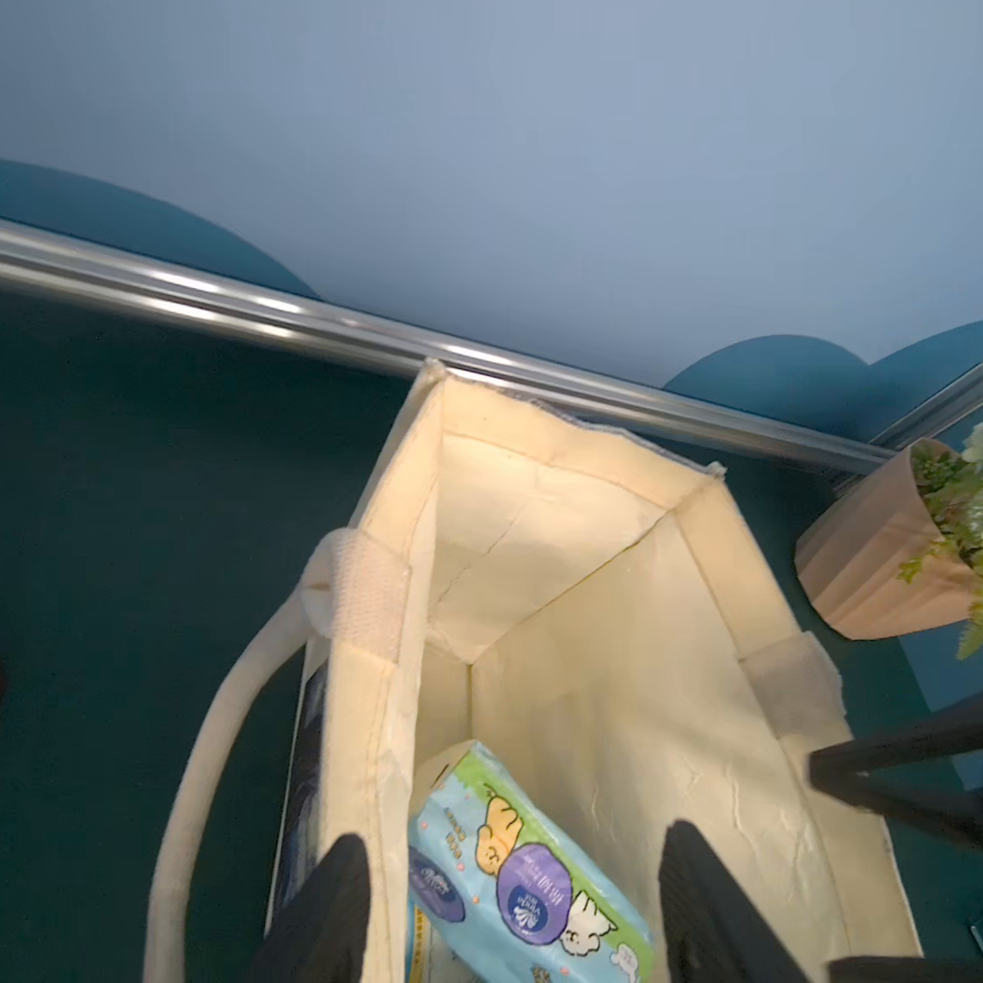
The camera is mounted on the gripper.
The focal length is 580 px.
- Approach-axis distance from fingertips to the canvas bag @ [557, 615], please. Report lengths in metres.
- Approx. 0.251 metres
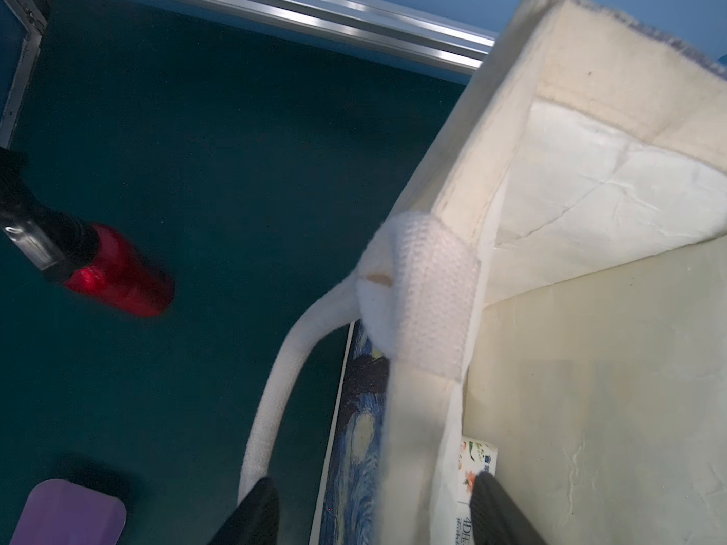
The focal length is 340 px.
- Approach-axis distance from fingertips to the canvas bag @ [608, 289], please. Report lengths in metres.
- Approx. 0.138 metres
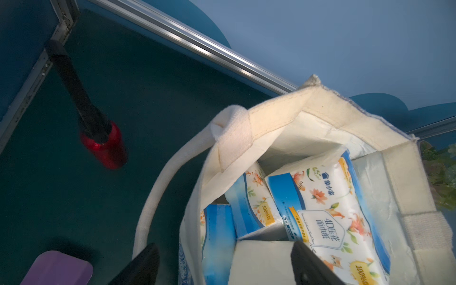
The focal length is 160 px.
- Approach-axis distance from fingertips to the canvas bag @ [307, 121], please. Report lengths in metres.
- Approx. 0.093 metres
